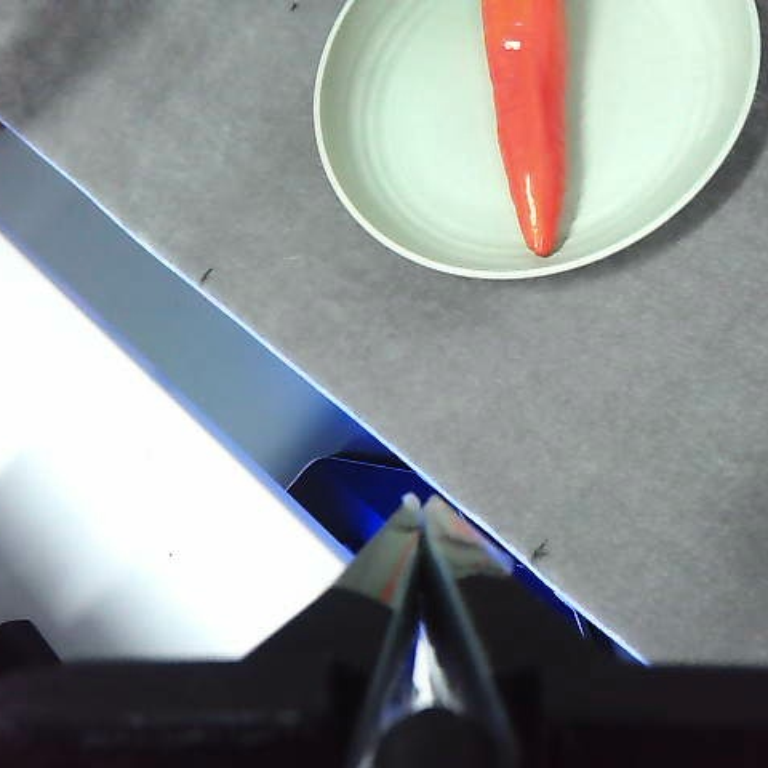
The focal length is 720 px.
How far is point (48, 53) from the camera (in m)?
0.44
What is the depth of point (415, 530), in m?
0.12
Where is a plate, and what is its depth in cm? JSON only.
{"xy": [652, 144], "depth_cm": 32.4}
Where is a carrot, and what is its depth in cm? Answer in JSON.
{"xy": [527, 111], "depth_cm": 31.3}
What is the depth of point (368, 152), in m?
0.36
